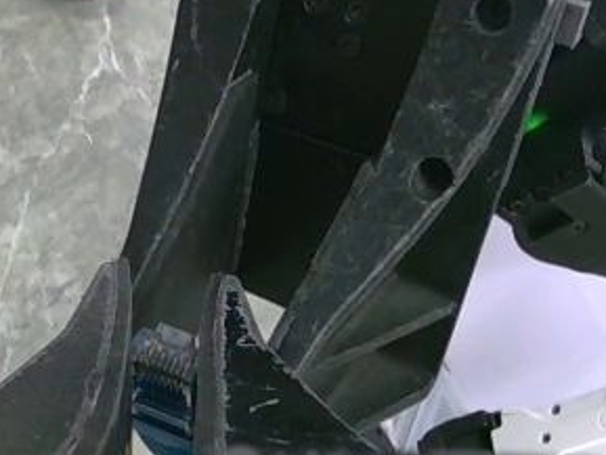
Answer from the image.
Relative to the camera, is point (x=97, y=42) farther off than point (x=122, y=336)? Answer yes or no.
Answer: yes
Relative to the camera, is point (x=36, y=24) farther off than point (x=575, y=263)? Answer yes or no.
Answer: yes
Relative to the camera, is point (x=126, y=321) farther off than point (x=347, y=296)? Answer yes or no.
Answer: no
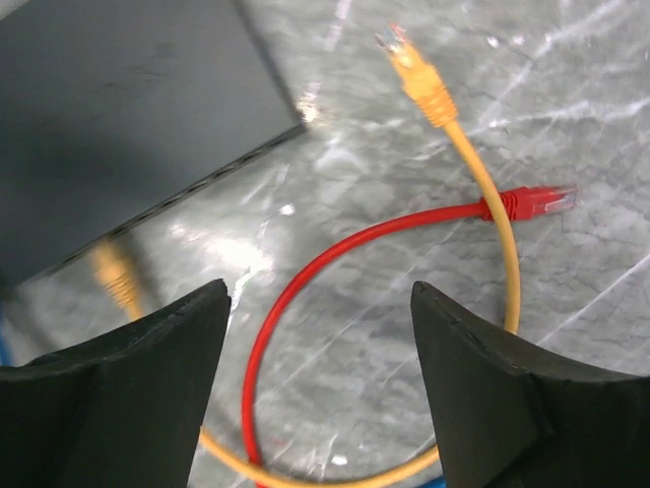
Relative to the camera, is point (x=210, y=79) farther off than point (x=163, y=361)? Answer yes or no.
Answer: yes
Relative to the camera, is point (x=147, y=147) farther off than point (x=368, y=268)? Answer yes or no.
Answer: no
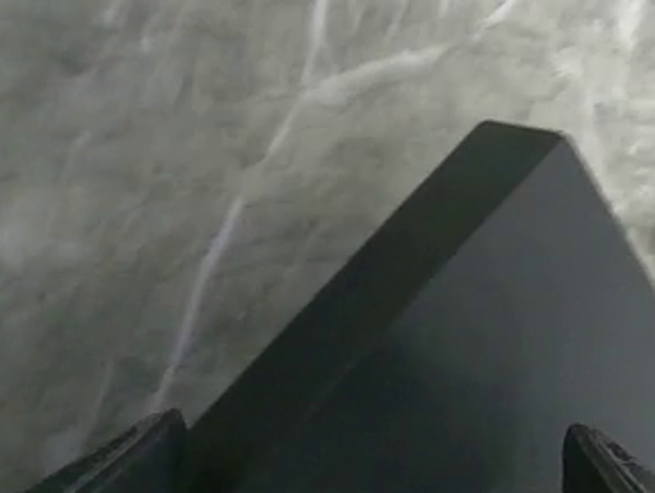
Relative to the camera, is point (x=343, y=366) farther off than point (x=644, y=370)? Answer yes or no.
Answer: no
